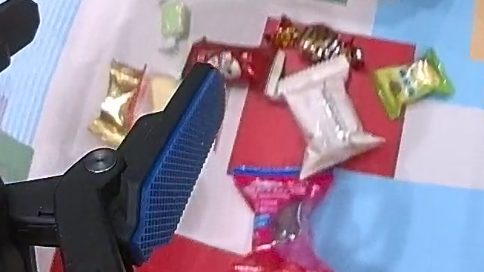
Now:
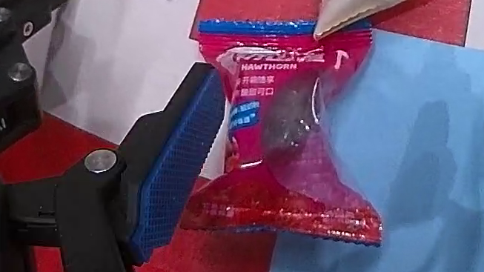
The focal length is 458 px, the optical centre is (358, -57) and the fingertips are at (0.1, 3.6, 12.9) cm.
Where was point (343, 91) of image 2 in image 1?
[317, 207]
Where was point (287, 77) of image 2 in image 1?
[284, 201]
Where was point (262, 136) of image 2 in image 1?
[271, 231]
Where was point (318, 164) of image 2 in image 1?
[304, 246]
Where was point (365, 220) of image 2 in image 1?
out of view
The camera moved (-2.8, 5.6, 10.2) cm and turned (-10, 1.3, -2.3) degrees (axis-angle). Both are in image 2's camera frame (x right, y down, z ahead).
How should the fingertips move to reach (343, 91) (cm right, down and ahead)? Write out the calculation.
Same point in image 1: (317, 207)
Lens distortion: too large to triangulate
Depth ≈ 14.9 cm
Right of the camera ≈ -0.5 cm
Down from the camera ≈ 5.0 cm
From the fingertips = (right, down, depth) - fingertips = (-0.5, 5.0, 14.9) - (0.1, 3.6, 12.9) = (-0.6, 1.4, 2.0) cm
Is that point where the fingertips would close? no
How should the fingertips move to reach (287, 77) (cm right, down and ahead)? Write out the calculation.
Same point in image 1: (284, 201)
Lens distortion: too large to triangulate
Depth ≈ 12.4 cm
Right of the camera ≈ -2.0 cm
Down from the camera ≈ 3.8 cm
From the fingertips = (right, down, depth) - fingertips = (-2.0, 3.8, 12.4) - (0.1, 3.6, 12.9) = (-2.1, 0.2, -0.5) cm
Is that point where the fingertips would close? maybe
